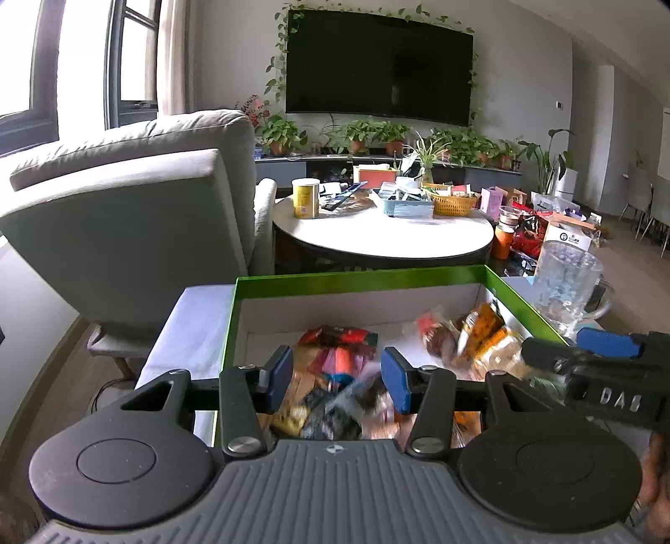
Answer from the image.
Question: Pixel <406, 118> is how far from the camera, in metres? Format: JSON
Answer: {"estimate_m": 2.26}

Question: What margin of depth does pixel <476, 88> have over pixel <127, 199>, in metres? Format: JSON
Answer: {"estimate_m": 1.75}

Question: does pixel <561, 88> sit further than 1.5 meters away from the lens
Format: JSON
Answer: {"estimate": true}

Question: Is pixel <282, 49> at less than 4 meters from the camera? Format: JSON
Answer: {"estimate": true}

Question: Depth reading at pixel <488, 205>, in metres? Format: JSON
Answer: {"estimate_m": 2.22}

